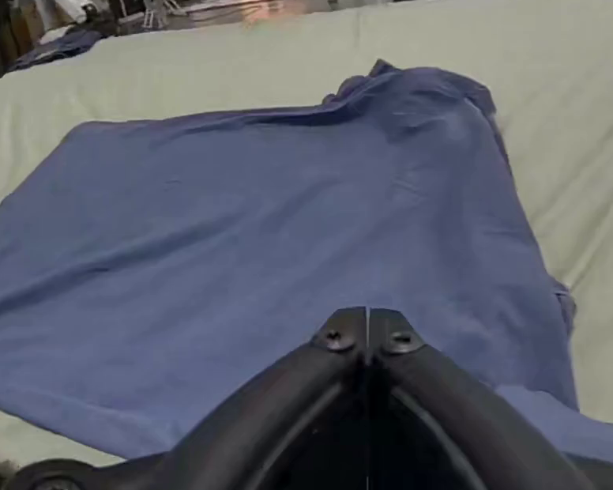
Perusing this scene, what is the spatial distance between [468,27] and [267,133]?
0.479m

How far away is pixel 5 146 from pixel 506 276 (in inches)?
32.11

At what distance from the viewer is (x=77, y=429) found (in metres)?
0.285

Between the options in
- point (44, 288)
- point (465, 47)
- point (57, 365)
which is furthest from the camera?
point (465, 47)

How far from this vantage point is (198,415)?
28.3cm

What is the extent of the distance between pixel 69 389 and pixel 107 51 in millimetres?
1105

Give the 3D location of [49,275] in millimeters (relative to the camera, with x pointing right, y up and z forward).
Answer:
(-254, -44, 410)

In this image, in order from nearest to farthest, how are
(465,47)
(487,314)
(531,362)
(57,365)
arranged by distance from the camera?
1. (531,362)
2. (487,314)
3. (57,365)
4. (465,47)

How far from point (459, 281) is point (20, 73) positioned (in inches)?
53.03

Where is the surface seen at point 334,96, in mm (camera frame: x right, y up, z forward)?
(36, 199, 581)

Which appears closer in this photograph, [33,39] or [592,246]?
[592,246]

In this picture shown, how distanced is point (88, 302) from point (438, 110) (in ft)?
1.339

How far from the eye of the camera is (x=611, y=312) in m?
0.259

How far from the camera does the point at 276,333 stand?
0.324 meters

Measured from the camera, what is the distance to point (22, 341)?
1.150 feet

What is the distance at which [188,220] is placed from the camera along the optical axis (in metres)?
0.446

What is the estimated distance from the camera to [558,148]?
0.397 metres

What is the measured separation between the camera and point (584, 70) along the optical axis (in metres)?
0.508

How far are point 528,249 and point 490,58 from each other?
0.431 metres

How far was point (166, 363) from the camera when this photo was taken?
31.9 centimetres

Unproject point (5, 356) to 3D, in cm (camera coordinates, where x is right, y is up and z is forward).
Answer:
(-25.9, -11.3, 33.9)

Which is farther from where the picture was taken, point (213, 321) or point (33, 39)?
point (33, 39)
